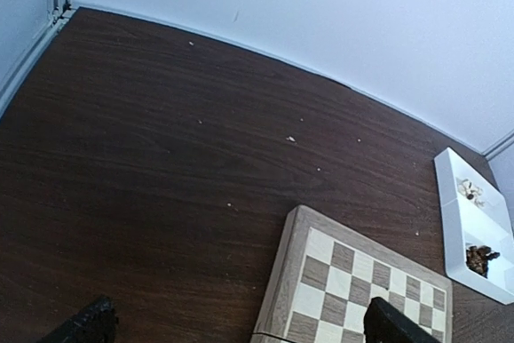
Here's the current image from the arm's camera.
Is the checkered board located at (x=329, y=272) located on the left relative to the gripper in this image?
No
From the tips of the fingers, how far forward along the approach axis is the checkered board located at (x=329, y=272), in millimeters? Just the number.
152
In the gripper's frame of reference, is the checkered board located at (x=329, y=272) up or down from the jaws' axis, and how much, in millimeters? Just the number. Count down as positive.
133
